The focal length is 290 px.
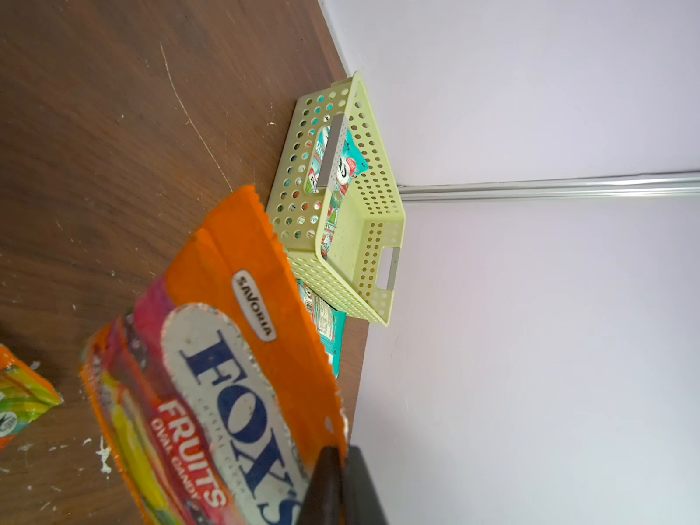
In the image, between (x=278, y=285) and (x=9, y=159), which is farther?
(x=9, y=159)

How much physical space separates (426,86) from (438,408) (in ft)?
1.892

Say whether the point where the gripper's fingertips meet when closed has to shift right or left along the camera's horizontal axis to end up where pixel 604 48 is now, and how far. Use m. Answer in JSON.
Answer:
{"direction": "right", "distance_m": 0.343}

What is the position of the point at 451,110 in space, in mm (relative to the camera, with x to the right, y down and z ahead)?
(183, -255, 568)

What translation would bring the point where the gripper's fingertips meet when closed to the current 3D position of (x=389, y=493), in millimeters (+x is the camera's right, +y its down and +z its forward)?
(85, 391, 493)

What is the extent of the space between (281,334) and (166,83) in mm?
232

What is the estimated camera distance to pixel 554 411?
552 mm

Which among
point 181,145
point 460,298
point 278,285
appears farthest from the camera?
point 460,298

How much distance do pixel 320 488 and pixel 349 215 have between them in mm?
506

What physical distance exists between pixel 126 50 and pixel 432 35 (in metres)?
0.410

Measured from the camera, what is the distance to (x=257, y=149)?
1.043 feet

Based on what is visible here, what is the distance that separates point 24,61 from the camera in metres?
0.153

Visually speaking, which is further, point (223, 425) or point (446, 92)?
point (446, 92)

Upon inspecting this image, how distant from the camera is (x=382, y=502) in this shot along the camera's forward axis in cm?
58.2

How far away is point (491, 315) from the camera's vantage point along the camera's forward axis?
25.31 inches

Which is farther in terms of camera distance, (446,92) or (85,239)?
(446,92)

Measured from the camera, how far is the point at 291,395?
8.7cm

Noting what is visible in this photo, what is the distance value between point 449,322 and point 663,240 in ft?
1.356

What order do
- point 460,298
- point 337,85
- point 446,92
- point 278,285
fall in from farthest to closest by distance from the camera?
point 460,298
point 446,92
point 337,85
point 278,285

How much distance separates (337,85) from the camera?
0.353 metres

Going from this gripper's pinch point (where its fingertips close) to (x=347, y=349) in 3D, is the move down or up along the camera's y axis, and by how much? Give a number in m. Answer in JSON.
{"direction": "down", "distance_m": 0.114}

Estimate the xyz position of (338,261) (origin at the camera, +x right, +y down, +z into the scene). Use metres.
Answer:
(-0.022, 0.001, 0.526)

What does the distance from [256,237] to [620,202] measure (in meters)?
0.802

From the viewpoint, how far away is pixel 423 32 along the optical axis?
17.96 inches

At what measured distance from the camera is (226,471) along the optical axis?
0.313 feet

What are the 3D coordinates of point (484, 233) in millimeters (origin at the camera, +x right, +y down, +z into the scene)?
(309, -59, 708)

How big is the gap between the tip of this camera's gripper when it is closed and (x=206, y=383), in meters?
0.049
